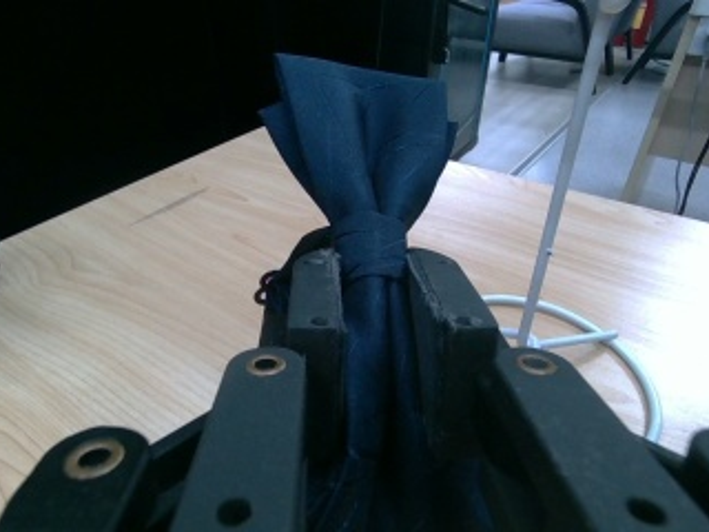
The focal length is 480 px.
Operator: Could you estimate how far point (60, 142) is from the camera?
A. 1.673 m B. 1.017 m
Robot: B
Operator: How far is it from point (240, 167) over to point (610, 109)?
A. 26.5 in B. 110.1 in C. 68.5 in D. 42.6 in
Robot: B
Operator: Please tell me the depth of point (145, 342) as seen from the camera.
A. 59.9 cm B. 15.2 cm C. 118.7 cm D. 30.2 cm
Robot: D
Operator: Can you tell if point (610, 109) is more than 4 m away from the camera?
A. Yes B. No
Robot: B
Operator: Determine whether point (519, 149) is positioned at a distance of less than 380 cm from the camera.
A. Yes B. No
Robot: A
